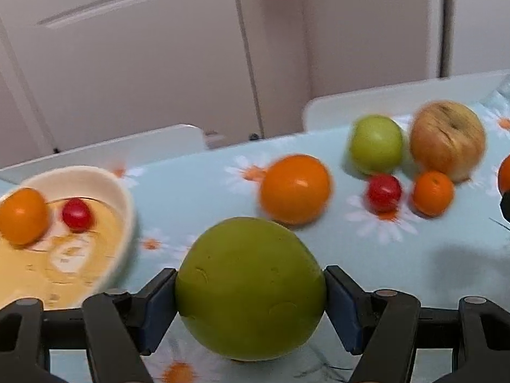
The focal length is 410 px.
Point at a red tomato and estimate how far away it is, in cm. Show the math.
Position in the image: (384, 190)
Endpoints: (379, 174), (388, 212)
Apparent size = √((388 - 379)² + (212 - 174)²) = 39 px
Physical size ≈ 3.2 cm
Depth = focal length × physical size / apparent size = 410 × 3.2 / 39 = 33.6 cm
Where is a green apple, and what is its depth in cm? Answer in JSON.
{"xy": [249, 288], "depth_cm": 12.2}
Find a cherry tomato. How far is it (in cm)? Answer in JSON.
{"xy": [77, 214], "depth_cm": 34.3}
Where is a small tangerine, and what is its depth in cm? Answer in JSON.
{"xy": [433, 192], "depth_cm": 29.7}
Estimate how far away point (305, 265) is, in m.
0.131
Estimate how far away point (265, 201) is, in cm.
31.5
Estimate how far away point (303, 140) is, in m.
0.409
